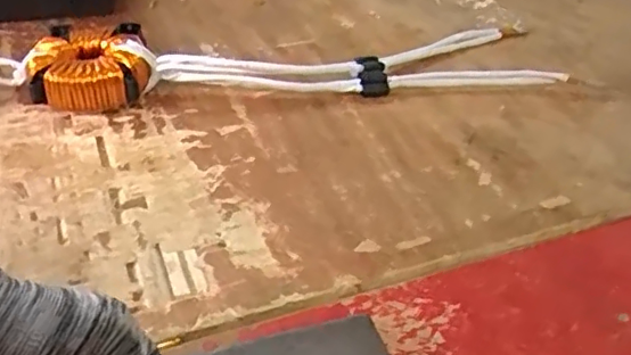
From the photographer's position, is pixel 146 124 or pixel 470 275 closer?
pixel 470 275

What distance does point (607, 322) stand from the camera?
495 millimetres

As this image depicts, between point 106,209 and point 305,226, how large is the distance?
173 mm

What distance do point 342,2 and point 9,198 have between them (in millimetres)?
523

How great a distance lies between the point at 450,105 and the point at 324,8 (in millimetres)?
257

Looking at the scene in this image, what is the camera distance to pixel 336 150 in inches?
25.16

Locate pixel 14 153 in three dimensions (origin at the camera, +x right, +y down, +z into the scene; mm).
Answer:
(-283, -23, 607)

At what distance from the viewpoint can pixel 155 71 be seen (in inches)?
26.48

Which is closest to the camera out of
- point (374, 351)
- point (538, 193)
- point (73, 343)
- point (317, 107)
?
point (73, 343)

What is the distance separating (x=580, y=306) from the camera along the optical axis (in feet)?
1.677

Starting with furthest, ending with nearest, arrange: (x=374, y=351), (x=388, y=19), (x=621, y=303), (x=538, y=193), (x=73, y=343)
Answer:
(x=388, y=19) → (x=538, y=193) → (x=621, y=303) → (x=374, y=351) → (x=73, y=343)

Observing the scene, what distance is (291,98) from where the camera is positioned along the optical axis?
697 millimetres

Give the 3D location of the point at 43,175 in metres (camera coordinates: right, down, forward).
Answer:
(-0.245, -0.002, 0.583)

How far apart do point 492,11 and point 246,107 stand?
41.3cm

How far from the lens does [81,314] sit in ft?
1.118

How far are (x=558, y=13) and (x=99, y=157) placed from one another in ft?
2.109

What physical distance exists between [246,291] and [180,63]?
0.280 m

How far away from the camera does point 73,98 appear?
63.7 cm

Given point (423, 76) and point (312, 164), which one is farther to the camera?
point (423, 76)

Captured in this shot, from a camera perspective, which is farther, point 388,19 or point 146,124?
point 388,19

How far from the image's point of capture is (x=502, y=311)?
503mm

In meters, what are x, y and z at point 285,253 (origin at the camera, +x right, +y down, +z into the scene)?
(-0.025, 0.062, 0.530)

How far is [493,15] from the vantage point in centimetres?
89.1
